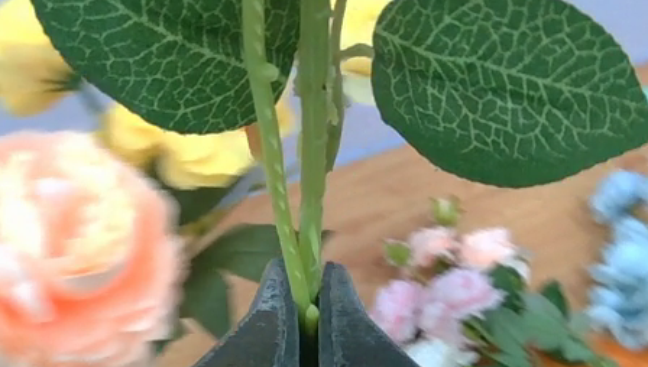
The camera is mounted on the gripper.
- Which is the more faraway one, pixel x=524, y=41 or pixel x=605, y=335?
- pixel x=605, y=335
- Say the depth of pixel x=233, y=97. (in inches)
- approx. 3.9 inches
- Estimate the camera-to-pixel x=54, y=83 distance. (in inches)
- approx. 9.2 inches
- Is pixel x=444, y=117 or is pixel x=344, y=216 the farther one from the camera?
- pixel x=344, y=216
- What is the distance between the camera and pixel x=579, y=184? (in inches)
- approx. 27.4 inches
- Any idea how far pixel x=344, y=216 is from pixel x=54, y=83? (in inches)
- approx. 19.5 inches
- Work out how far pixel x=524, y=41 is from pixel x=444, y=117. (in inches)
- approx. 0.6 inches
